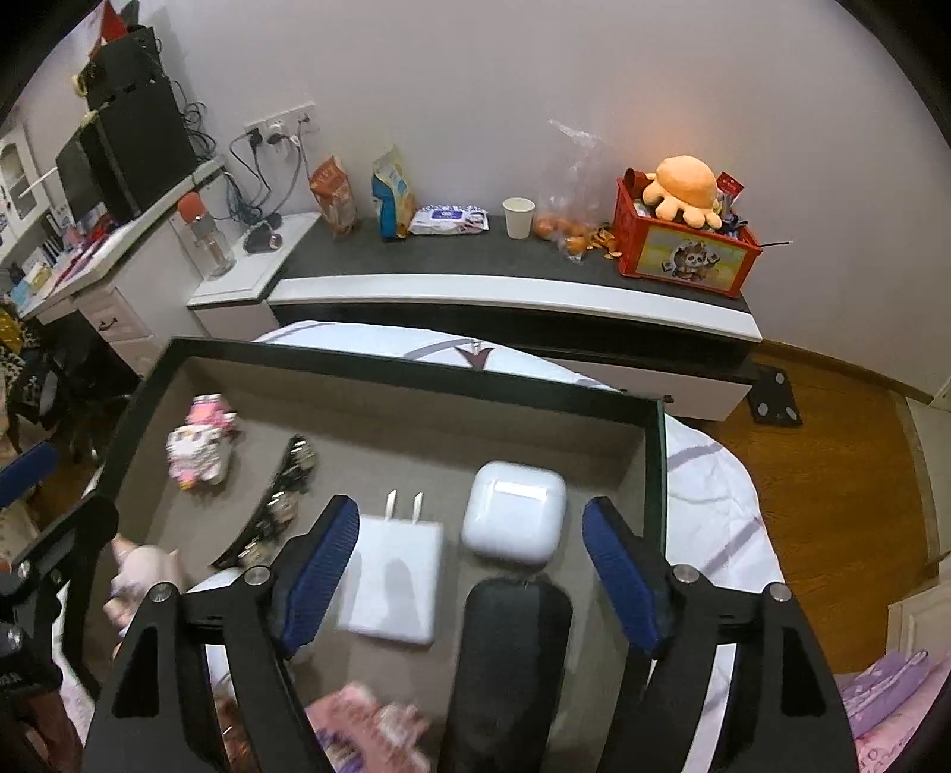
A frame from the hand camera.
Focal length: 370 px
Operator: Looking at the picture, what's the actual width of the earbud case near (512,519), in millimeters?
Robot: 42 mm
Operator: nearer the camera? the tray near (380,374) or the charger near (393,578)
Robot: The charger
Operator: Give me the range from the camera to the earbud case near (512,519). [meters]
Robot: 0.148 m
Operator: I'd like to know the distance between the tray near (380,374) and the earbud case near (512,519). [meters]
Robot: 0.086 m
